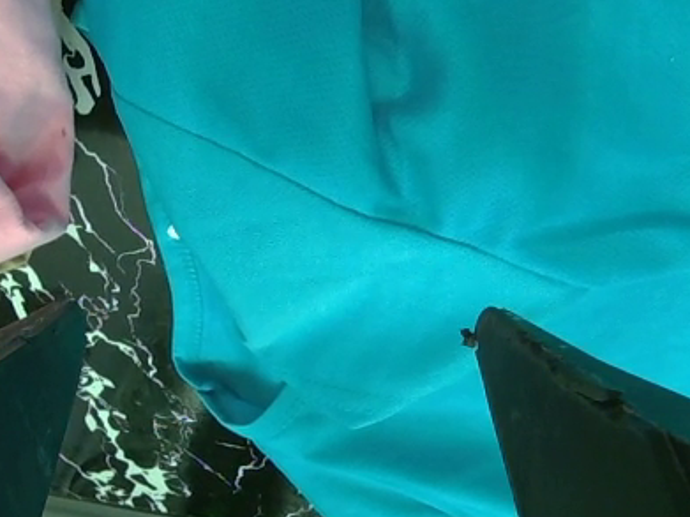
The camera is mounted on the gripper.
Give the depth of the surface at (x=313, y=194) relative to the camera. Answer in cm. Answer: 19.3cm
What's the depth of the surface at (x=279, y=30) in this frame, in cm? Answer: 17.4cm
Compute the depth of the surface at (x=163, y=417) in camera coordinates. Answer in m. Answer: 0.359m
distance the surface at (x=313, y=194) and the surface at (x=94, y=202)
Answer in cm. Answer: 12.1cm
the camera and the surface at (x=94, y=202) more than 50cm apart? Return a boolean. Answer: false
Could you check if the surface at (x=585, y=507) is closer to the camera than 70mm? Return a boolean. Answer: false
